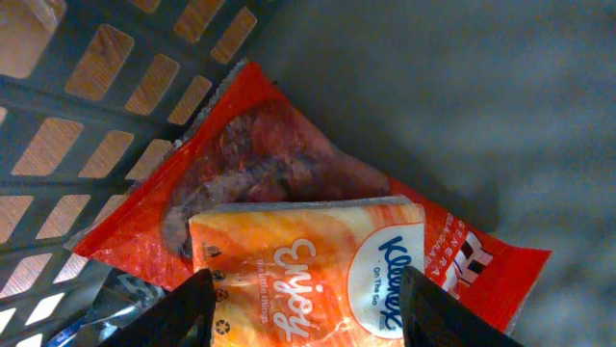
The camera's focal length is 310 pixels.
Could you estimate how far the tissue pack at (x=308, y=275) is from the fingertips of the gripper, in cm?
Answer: 0.5 centimetres.
